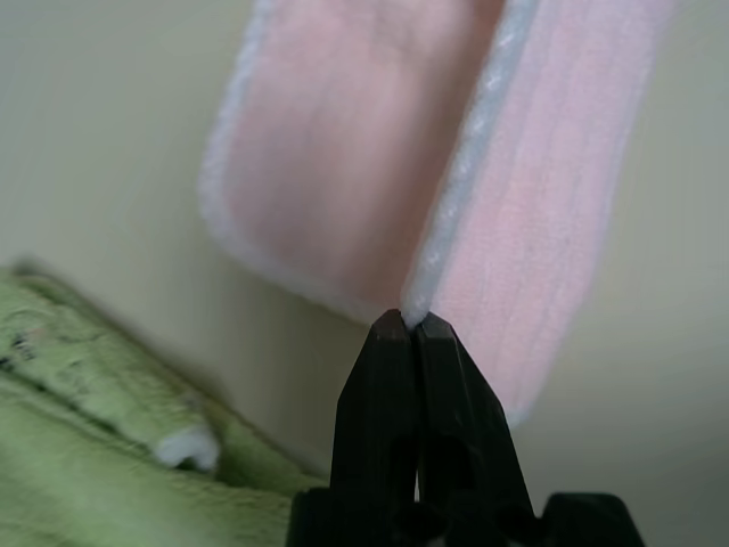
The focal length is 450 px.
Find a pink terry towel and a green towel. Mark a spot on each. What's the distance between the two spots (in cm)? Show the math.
Pink terry towel: pixel (414, 154), depth: about 17.5 cm
Green towel: pixel (97, 421), depth: about 16.3 cm
Offset across the image: about 15.4 cm
Depth offset = 17.5 - 16.3 = 1.2 cm
Straight-line distance = sqrt(offset across the image^2 + depth offset^2) = sqrt(15.4^2 + 1.2^2) = 15.4 cm
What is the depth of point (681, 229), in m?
0.169
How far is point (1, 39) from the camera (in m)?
0.191
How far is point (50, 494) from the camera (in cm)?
15.6
